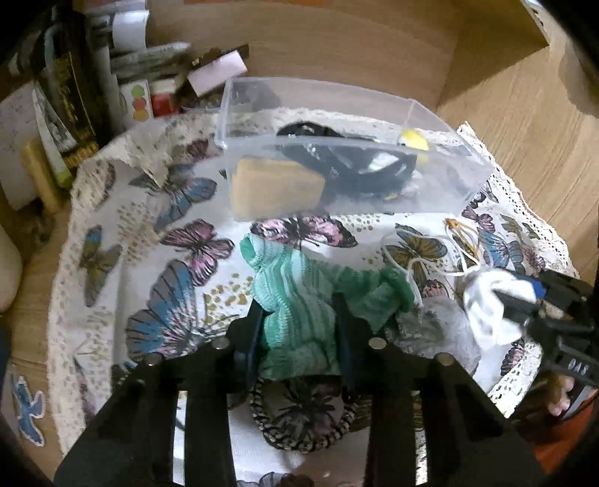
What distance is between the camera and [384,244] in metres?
0.176

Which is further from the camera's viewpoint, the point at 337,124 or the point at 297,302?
the point at 337,124

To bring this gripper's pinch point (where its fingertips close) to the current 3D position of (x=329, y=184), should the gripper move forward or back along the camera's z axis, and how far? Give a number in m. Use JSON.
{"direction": "forward", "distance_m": 0.028}

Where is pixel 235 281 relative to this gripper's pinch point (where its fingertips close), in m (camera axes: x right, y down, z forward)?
(-0.039, -0.010, 0.007)

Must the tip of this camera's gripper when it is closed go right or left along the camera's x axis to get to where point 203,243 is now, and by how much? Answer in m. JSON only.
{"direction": "left", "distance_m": 0.066}

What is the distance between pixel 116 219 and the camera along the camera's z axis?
0.148m

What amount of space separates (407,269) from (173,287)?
0.167 m

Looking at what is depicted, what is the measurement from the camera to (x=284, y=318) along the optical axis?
0.093 metres

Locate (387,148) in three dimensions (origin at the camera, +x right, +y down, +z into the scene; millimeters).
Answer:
(60, -63, 137)

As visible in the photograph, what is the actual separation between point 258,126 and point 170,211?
167mm

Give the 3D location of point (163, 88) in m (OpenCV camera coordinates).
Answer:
(-0.152, -0.171, 0.180)

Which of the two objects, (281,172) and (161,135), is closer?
(281,172)

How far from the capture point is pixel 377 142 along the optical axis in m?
0.137

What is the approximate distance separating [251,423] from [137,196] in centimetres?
19.6

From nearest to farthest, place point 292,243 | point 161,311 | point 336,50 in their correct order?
point 161,311 < point 292,243 < point 336,50

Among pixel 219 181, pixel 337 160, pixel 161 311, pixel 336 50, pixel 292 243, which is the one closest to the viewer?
pixel 161 311

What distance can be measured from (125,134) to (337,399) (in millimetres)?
253

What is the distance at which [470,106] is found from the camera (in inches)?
12.16

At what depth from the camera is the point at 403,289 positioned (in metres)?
0.117

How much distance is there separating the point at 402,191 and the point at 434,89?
402 mm

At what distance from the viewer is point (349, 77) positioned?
0.326 metres

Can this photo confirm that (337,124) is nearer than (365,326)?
No

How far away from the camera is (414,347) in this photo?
0.106 meters

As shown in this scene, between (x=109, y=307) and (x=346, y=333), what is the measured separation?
0.139 metres

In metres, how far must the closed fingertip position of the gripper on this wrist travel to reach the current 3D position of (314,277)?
0.023

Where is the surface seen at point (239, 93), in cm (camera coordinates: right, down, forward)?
(-6.8, -16.9, 21.5)

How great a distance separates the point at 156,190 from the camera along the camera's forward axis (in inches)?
6.95
